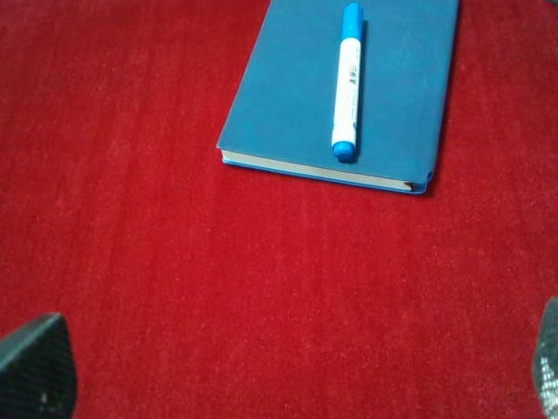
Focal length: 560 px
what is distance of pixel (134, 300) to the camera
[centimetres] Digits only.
37.3

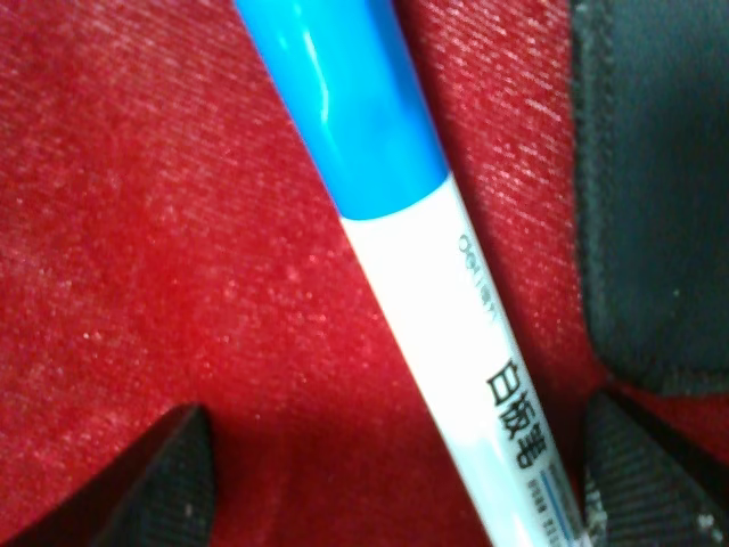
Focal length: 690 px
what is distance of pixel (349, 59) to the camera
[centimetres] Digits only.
7.8

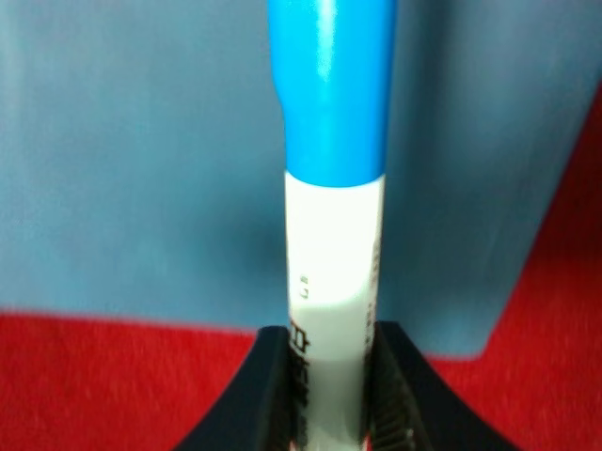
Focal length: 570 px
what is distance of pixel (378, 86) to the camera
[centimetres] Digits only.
8.0

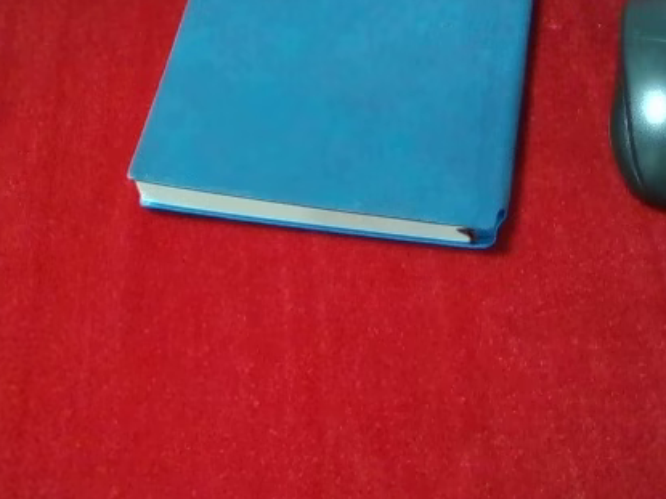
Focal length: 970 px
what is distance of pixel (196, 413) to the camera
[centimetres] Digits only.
36.7

